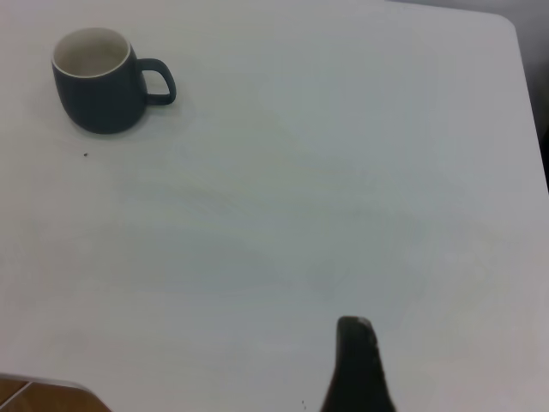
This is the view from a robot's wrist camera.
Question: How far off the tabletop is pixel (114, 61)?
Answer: 8.0 centimetres.

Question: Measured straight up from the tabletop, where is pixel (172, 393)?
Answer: 0.0 centimetres.

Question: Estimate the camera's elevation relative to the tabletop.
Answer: 47.9 centimetres.

